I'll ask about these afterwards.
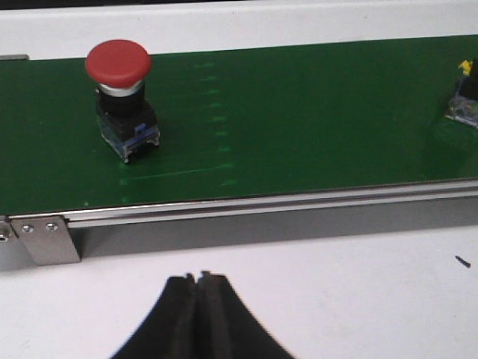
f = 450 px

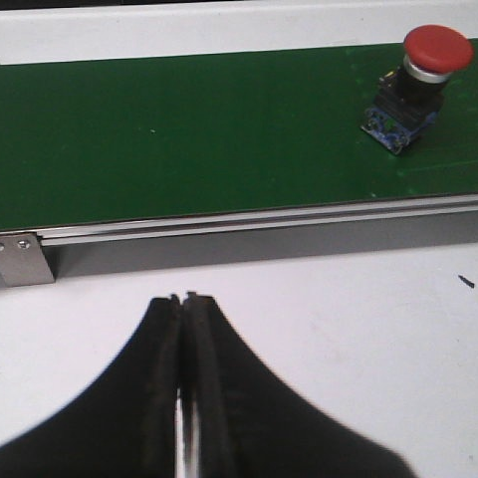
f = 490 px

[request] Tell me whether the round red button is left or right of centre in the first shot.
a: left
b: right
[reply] a
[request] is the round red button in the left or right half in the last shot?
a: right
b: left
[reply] a
